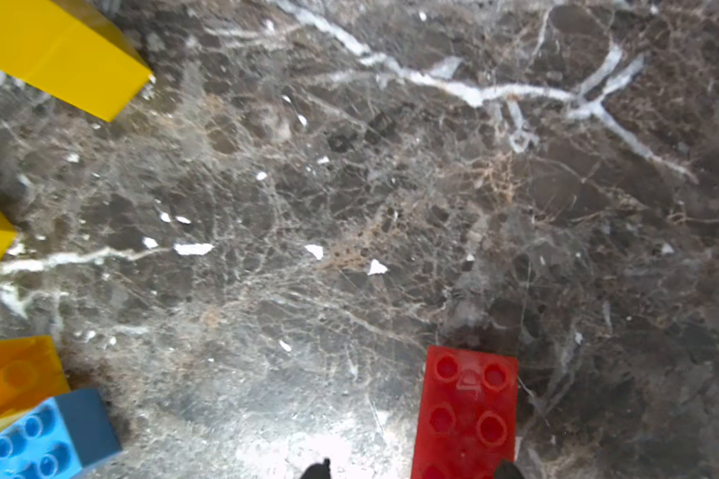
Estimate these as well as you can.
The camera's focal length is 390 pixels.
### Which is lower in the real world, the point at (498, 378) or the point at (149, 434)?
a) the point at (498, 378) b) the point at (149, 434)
b) the point at (149, 434)

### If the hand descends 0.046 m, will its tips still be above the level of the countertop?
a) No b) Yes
b) Yes

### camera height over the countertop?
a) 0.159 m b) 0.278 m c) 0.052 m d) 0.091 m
a) 0.159 m

